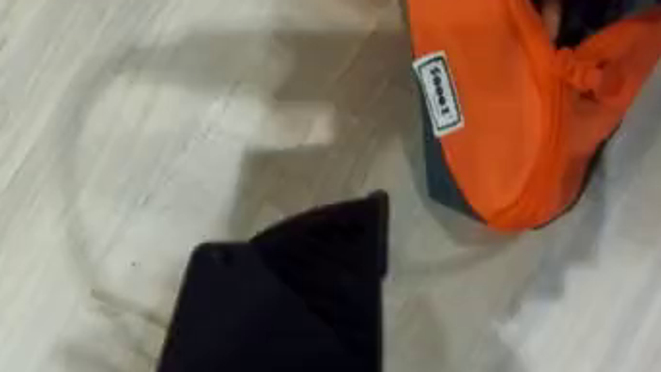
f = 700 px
The depth at the point at (87, 224) is 35.3 centimeters.
Taking depth into account, the point at (307, 6) and the point at (444, 35) are 8.0 centimeters apart.
When the point at (627, 186) and the point at (511, 149) are compared by distance to the camera, the closer is the point at (511, 149).
Between the point at (326, 141) and the point at (444, 35), the object deeper in the scene is the point at (326, 141).
From the look of it, the point at (64, 255) is 35.3 centimeters from the camera.
In this image, the depth of the point at (307, 6) is roughly 35.2 centimeters.
